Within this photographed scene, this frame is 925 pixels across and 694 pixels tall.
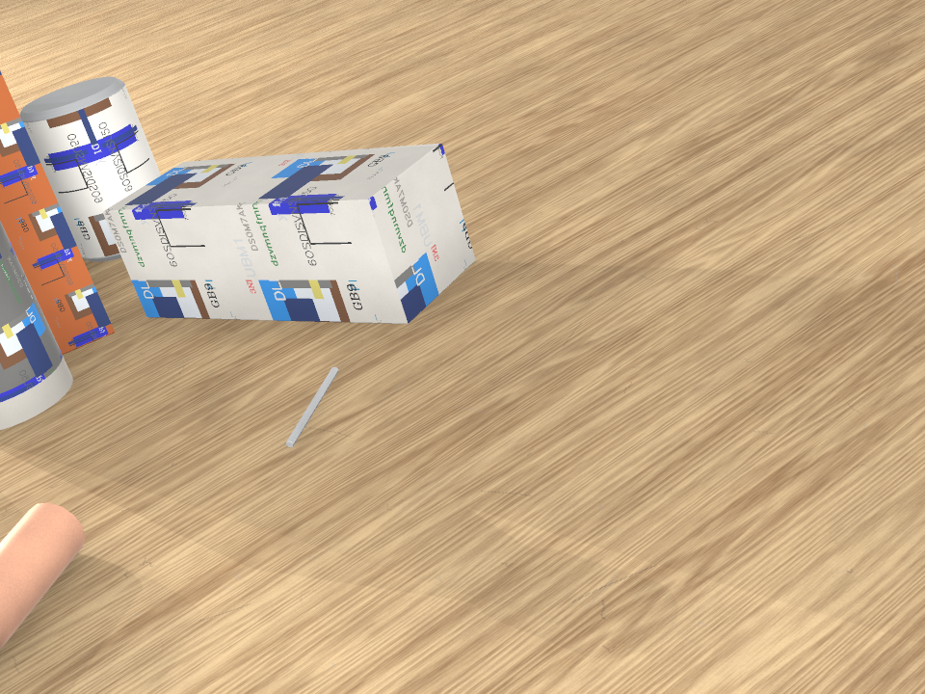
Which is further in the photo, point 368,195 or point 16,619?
point 368,195

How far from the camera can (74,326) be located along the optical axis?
29.08 inches

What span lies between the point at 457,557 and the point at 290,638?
66 mm

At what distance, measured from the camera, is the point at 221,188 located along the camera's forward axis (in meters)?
0.704

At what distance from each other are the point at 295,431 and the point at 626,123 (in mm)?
373

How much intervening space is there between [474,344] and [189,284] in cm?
20.0

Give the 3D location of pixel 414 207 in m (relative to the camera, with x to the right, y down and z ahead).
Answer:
(-0.025, -0.072, 0.651)

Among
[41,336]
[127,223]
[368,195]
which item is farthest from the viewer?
[127,223]

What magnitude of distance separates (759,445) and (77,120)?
54.0cm

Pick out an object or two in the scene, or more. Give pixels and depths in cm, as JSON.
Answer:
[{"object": "can", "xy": [91, 156], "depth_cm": 83.7}]

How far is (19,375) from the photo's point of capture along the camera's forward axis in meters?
0.664

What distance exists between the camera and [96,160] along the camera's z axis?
84.0 cm

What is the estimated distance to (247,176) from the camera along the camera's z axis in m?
0.711

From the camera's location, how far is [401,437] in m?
0.549

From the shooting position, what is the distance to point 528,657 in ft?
1.320

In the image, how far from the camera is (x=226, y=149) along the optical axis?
1052 mm

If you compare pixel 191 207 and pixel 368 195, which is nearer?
pixel 368 195

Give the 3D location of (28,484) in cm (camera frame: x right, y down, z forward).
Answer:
(-20.8, 6.6, 60.5)
